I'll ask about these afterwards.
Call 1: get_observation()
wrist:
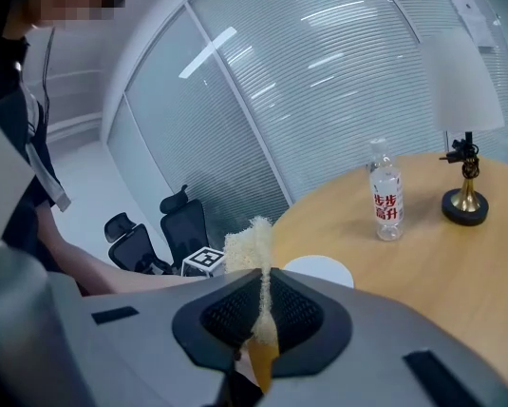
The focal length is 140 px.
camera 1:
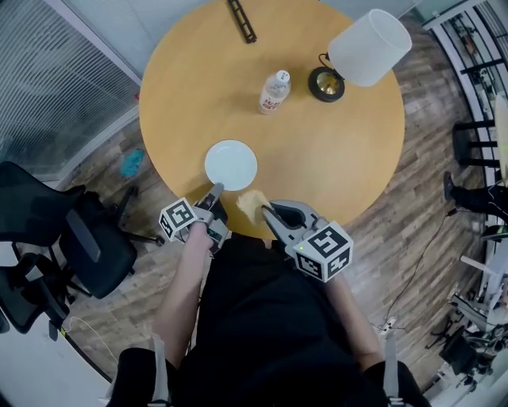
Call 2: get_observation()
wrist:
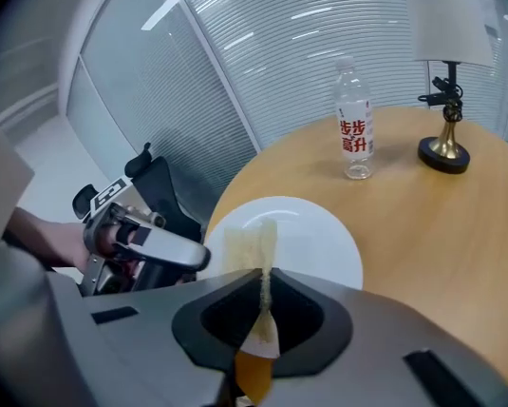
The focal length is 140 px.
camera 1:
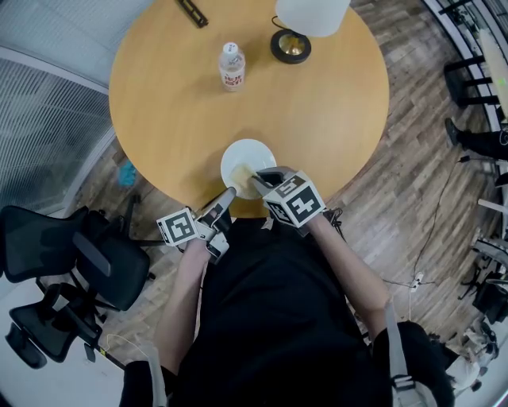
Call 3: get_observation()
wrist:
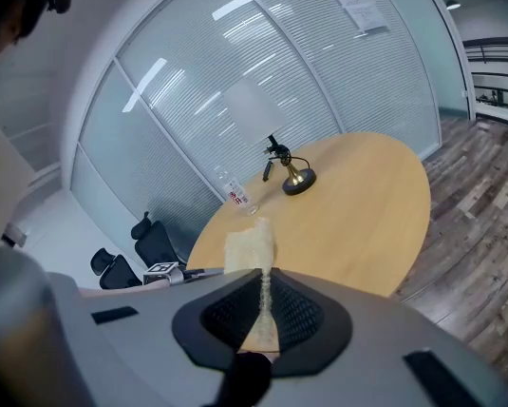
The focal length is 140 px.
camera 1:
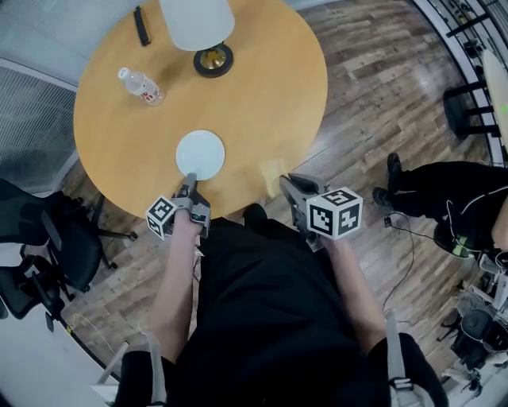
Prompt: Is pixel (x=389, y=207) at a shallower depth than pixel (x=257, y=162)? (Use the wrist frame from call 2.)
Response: Yes.

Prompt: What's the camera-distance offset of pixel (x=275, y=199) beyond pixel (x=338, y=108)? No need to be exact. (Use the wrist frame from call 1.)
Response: Roughly 16 inches.

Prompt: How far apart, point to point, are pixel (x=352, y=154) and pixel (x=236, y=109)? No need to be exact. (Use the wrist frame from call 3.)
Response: Straight line: 16 inches.

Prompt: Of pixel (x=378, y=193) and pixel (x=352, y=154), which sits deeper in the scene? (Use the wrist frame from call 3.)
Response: Probably pixel (x=352, y=154).

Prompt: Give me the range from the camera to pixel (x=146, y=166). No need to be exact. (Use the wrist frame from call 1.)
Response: 53 inches or so.

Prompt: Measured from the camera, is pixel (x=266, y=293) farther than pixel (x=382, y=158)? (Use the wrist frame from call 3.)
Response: No.

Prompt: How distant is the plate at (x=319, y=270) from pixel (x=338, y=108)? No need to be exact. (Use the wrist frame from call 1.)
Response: Around 29 inches, point to point.

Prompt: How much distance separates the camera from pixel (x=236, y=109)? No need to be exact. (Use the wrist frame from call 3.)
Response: About 15 inches.

